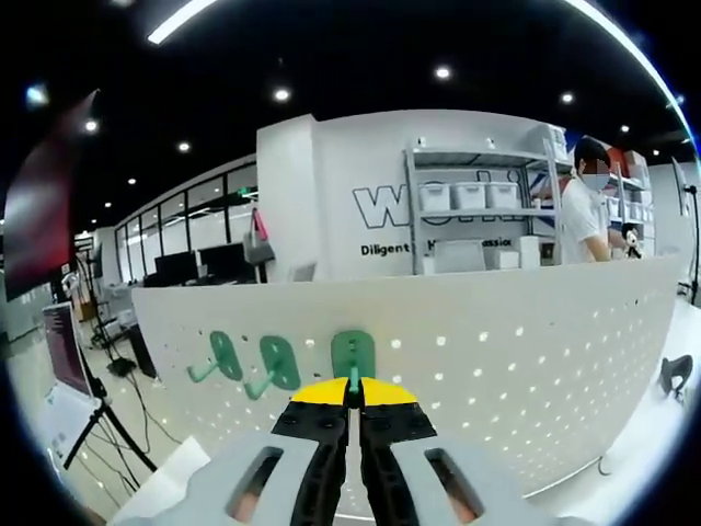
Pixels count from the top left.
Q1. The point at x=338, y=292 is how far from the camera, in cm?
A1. It's roughly 12.5 centimetres from the lens.

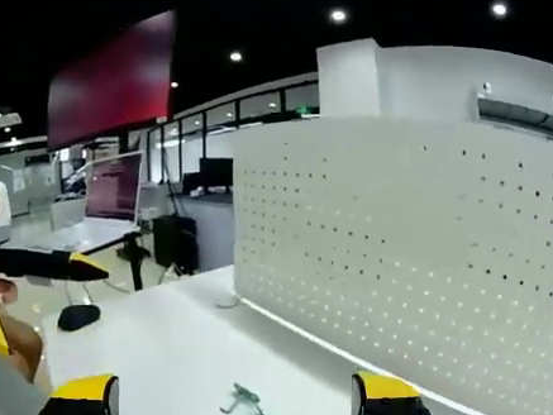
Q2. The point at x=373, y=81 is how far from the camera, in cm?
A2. It's roughly 236.0 centimetres from the lens.

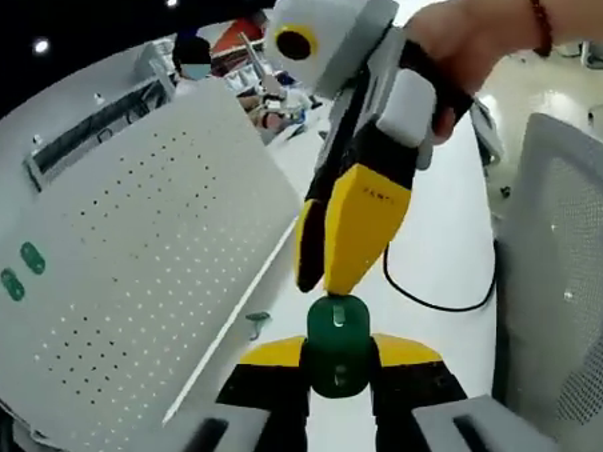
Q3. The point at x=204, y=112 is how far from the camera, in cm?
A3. It's roughly 49.4 centimetres from the lens.

